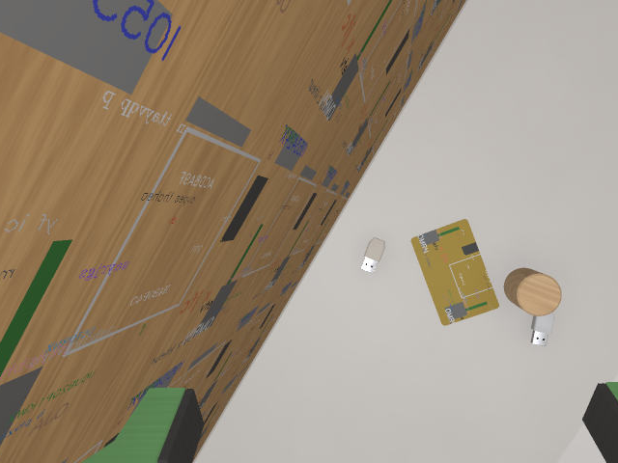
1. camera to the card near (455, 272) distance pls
36 centimeters
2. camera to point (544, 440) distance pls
35 centimeters
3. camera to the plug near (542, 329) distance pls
34 centimeters
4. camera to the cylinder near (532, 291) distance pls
31 centimeters
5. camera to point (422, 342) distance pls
37 centimeters
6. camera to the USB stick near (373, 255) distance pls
37 centimeters
